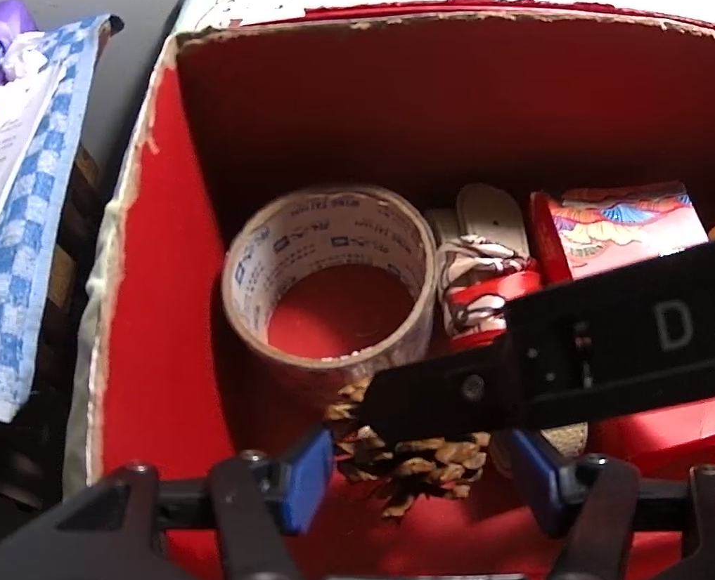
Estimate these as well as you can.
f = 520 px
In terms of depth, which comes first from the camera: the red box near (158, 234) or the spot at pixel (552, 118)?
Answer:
the red box near (158, 234)
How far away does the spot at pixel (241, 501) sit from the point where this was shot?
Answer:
8.6 centimetres
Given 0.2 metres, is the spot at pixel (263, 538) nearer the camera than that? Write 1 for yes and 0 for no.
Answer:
1
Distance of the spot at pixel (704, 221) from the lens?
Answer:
26.1 centimetres
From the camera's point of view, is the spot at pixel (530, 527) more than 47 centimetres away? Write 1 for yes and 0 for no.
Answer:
0
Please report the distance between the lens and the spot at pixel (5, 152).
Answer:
36.7 centimetres
